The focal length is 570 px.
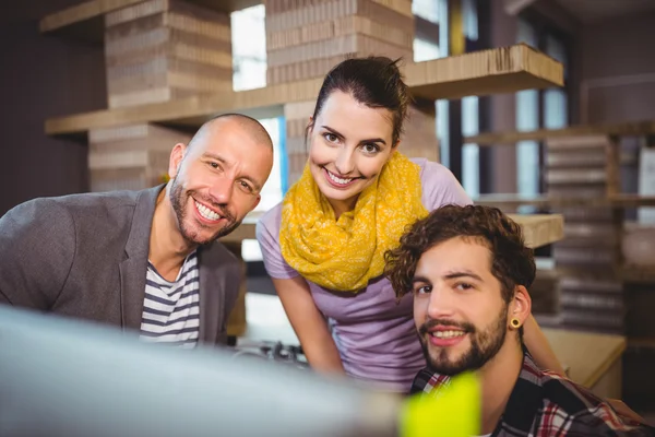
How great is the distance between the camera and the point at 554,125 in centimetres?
716

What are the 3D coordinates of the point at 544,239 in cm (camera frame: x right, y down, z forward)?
(59, 6, 157)

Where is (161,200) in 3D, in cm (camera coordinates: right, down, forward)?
(-42, -5, 144)

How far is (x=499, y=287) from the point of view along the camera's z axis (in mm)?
1031

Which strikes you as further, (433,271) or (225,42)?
(225,42)

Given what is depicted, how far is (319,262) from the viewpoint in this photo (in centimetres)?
135

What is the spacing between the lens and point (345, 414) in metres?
0.26

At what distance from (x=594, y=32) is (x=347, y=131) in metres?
7.13

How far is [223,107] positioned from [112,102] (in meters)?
0.71

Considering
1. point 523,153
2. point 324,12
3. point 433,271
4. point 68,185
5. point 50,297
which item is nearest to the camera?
point 433,271

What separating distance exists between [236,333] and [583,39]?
6704 mm

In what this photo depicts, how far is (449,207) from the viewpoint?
117 centimetres

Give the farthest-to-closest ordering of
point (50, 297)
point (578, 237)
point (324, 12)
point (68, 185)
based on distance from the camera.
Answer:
point (578, 237) → point (68, 185) → point (324, 12) → point (50, 297)

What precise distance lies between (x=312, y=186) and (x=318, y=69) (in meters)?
0.46

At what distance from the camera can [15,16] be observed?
2271 mm

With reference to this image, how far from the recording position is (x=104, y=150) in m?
2.26

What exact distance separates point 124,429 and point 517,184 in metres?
6.32

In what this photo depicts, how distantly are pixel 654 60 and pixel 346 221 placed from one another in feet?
22.7

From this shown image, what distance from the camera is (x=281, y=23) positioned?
1.75 meters

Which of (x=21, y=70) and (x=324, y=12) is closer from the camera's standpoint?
(x=324, y=12)

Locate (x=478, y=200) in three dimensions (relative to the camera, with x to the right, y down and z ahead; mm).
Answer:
(882, -105, 3350)

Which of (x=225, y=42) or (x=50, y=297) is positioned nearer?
(x=50, y=297)

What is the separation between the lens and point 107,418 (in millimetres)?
280
